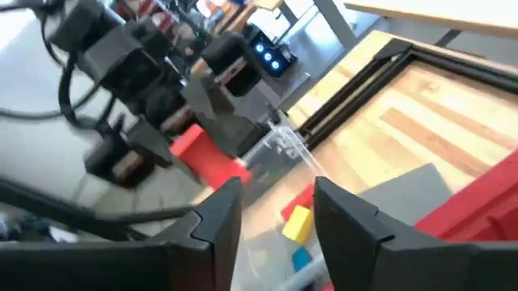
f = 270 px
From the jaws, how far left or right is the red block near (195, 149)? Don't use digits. six centimetres left
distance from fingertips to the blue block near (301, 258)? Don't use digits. forty centimetres
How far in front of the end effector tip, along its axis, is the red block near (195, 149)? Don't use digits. eleven centimetres
